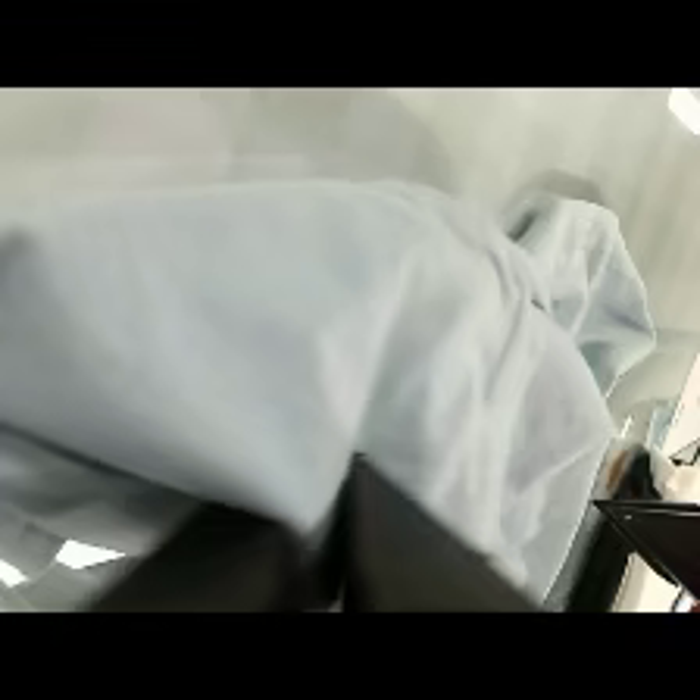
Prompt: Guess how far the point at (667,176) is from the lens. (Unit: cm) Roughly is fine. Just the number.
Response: 47

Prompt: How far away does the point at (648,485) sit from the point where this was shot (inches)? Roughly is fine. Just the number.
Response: 28

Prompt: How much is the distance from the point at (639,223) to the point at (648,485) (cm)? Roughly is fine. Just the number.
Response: 35

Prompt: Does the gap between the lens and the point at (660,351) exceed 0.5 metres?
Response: yes

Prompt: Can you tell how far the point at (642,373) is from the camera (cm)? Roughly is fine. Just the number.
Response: 61

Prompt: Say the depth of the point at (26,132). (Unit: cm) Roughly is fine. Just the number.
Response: 14

